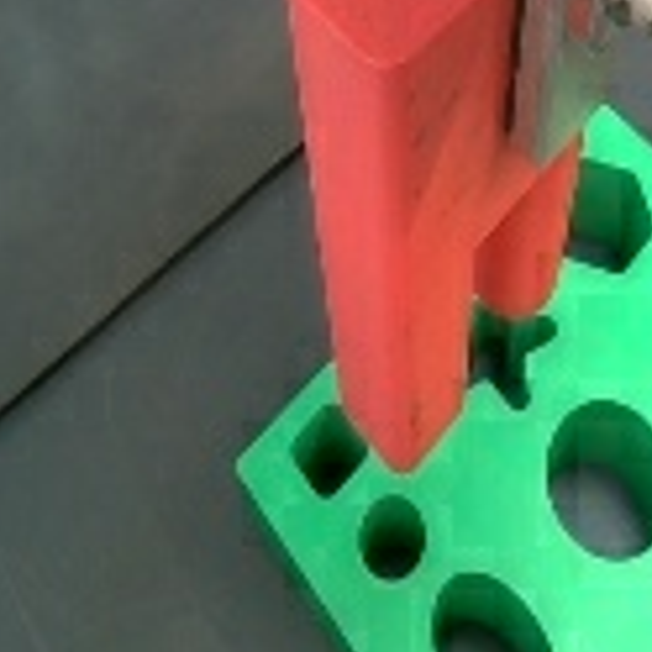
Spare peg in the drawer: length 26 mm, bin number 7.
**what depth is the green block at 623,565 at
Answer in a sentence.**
The green block at 623,565 sits about 0.32 m away.

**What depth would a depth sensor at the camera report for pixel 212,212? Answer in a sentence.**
Its depth is about 0.47 m.

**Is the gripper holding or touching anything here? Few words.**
Can't tell for sure from this view

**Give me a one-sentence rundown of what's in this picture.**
Red parts, with a metal piece beside them, hang over a green board with variously shaped holes on a dark grey surface.

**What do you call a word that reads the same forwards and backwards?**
A palindrome

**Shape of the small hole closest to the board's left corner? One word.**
Square

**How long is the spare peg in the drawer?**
26 mm

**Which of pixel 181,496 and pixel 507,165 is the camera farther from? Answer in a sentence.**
Pixel 181,496 is further.

